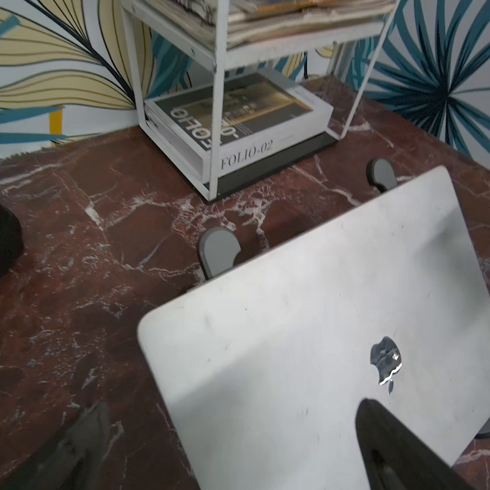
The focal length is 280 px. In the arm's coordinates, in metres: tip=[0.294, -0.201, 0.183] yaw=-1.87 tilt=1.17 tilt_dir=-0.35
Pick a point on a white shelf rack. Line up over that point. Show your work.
White shelf rack: at (218, 58)
Where the gripper would land: (213, 449)
Error right in the picture ≈ -0.014 m
Error up in the picture ≈ 0.268 m
Picture right, in the arm's axes = (cos(yaw), sin(yaw)) = (cos(-1.87), sin(-1.87)) = (-0.295, -0.956)
Picture up, in the arm's axes = (-sin(yaw), cos(yaw)) = (0.956, -0.295)
Move = error right × picture right + error up × picture up = -0.014 × (-0.295, -0.956) + 0.268 × (0.956, -0.295) = (0.260, -0.066) m
New position = tip + move = (0.294, -0.201) + (0.260, -0.066) = (0.554, -0.267) m
Distance to move = √(0.260² + (-0.066)²) = 0.268 m
Lined up before moving (within 0.02 m)? 0.268 ≥ 0.02, so no
